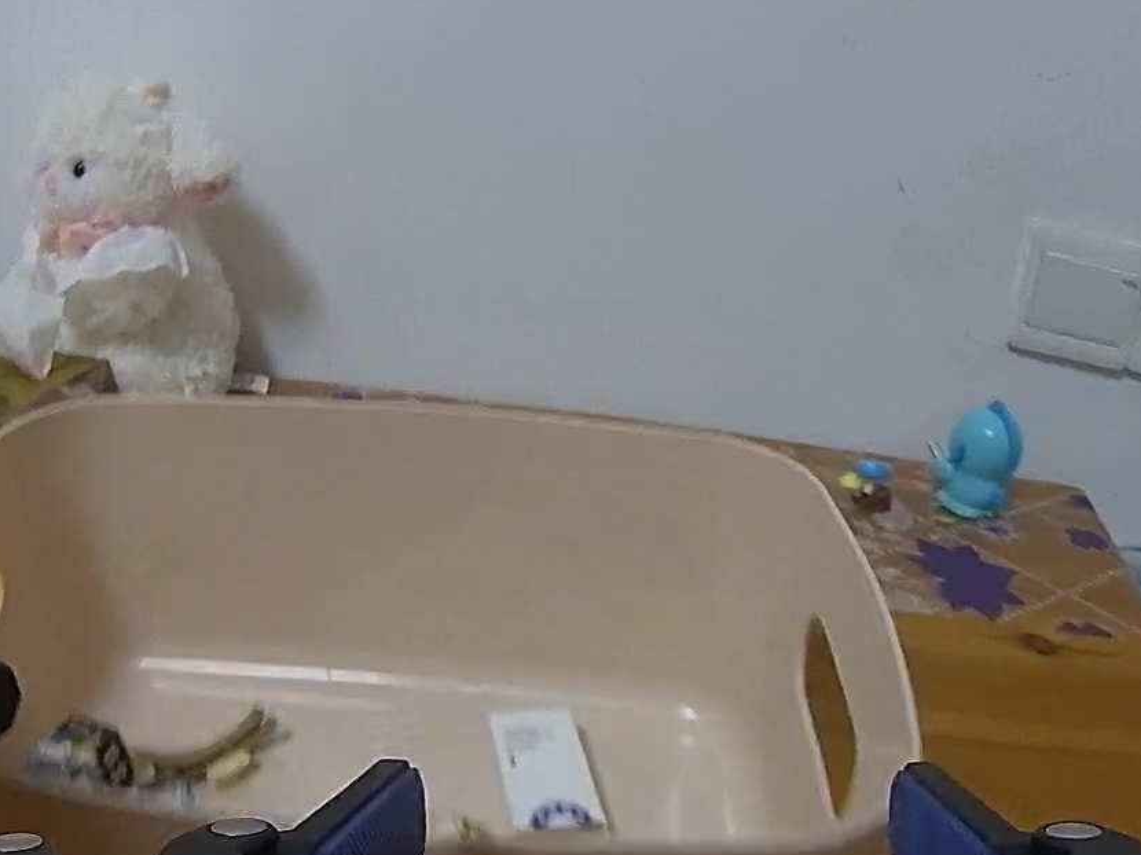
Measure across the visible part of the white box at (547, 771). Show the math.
Physical size ≈ 3.2 cm
Edges: (500, 781), (589, 763)
Apparent size = sqrt((589 - 500)^2 + (781 - 763)^2) = 91 px
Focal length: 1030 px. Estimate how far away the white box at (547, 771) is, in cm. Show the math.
Distance from the camera = focal length * physical size / apparent size = 1030 * 3.2 / 91 = 36.2 cm
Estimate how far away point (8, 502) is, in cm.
31.7
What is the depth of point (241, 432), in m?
0.356
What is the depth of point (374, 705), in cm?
38.9
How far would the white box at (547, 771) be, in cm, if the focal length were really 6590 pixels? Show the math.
Distance from the camera = focal length * physical size / apparent size = 6590 * 3.2 / 91 = 231.7 cm
